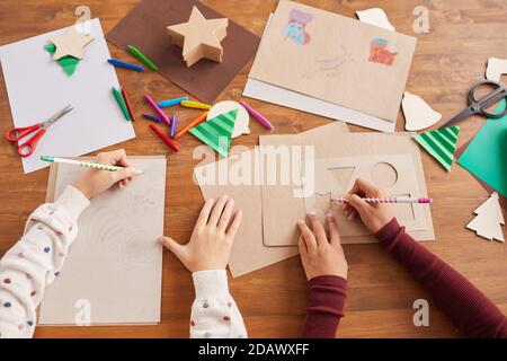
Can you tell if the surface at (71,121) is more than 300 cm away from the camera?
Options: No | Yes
No
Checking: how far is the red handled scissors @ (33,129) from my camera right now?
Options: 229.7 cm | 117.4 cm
117.4 cm
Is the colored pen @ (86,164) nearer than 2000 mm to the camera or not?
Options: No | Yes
Yes
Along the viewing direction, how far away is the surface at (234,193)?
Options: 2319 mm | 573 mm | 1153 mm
1153 mm
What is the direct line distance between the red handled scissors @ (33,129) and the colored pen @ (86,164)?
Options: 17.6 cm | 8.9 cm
17.6 cm
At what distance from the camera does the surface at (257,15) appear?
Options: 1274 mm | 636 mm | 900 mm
1274 mm
